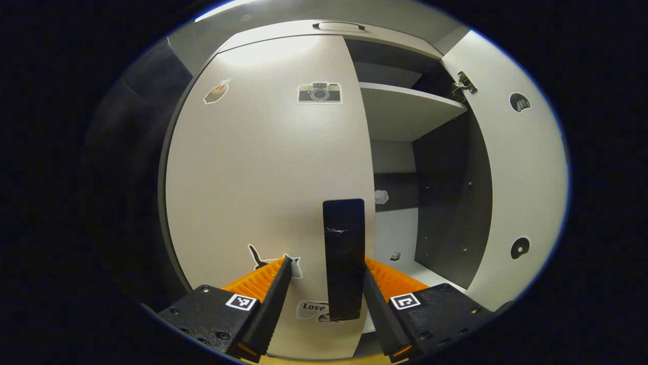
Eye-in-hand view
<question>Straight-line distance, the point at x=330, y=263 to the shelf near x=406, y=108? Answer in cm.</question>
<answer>29.3</answer>
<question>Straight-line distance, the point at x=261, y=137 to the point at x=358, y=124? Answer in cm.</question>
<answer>9.9</answer>
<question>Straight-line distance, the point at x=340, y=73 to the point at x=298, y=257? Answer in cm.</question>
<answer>24.1</answer>
